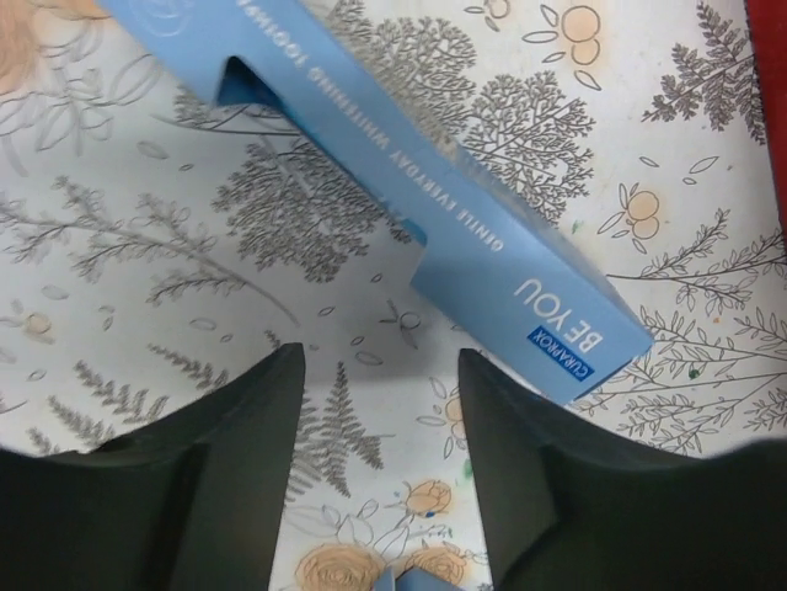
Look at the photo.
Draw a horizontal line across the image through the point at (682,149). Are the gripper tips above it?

No.

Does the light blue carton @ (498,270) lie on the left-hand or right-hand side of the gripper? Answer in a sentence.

With the gripper as reference, the light blue carton @ (498,270) sits to the right.

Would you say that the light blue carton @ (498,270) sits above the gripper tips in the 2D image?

Yes.

